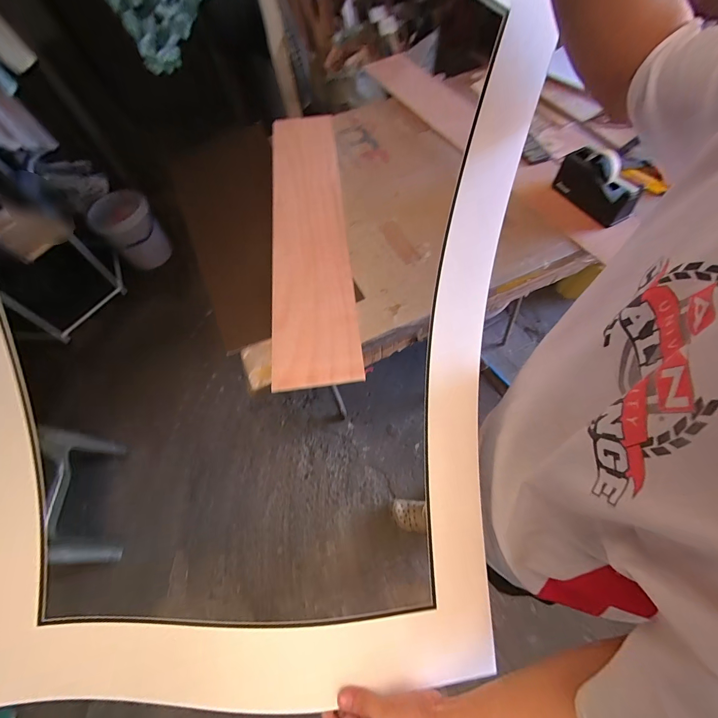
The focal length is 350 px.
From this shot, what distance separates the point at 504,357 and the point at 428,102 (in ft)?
3.493

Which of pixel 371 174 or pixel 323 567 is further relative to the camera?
pixel 323 567

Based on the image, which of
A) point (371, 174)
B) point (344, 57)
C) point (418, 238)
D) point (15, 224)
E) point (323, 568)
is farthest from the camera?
point (344, 57)

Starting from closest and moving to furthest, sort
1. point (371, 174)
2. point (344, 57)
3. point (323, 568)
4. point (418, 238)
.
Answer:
1. point (418, 238)
2. point (371, 174)
3. point (323, 568)
4. point (344, 57)

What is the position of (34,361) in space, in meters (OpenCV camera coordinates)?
(-1.420, 0.012, 1.517)

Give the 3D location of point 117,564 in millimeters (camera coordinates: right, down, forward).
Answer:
(-844, 720, 1210)

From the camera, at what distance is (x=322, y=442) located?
1.433m

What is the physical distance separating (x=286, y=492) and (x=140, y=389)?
2.727ft

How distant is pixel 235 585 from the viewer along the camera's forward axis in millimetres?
1235

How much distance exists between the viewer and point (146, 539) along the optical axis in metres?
1.284

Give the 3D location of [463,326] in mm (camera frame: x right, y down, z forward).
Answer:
(167, -51, 553)

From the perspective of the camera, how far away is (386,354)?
96.7 cm

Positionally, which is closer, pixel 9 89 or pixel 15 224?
pixel 9 89

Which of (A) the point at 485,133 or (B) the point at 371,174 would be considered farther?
(B) the point at 371,174

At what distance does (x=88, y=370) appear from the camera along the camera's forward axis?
5.167 ft

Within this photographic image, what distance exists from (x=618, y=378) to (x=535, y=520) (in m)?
0.189

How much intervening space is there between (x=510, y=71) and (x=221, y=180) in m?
0.908

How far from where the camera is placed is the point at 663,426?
0.215 m

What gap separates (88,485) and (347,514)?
962 millimetres

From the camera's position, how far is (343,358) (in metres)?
0.758

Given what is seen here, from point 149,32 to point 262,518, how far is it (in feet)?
5.076

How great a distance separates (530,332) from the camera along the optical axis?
1652 millimetres

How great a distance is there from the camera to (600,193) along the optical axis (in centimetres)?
90.1
